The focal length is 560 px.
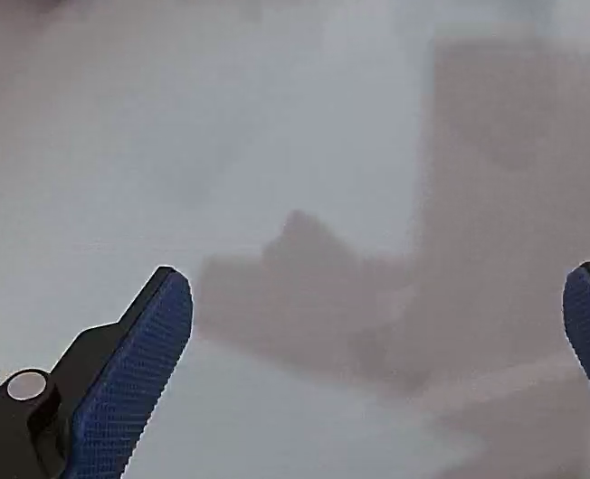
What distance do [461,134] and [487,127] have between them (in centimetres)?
1.2

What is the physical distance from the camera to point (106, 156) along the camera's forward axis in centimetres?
17.6

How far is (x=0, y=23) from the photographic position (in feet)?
0.612

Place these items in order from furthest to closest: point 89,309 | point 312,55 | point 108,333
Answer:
point 312,55 → point 89,309 → point 108,333

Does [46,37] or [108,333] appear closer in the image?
[108,333]

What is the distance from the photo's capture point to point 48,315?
160mm

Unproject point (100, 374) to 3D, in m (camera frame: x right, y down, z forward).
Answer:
(-0.031, 0.022, 0.084)

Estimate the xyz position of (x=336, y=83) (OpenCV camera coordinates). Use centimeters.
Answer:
(1.4, -5.5, 19.3)

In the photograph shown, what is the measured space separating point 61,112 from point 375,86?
0.113m

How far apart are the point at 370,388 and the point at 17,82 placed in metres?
0.159

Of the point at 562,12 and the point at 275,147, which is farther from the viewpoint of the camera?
the point at 562,12

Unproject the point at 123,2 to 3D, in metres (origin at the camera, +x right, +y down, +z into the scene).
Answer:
(-0.069, -0.088, 0.194)

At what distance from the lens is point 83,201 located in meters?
0.172

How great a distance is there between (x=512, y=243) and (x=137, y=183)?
12.7 centimetres

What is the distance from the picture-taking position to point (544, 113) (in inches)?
7.80

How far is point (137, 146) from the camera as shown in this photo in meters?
0.179

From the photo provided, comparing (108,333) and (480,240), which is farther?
(480,240)

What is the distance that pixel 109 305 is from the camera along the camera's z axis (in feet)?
0.536

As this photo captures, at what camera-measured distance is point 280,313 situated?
0.168 metres

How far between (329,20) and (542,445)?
172mm

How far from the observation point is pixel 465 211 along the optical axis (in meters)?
0.183

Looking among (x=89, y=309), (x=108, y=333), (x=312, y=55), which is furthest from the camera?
(x=312, y=55)

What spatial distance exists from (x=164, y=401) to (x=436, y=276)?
0.307ft
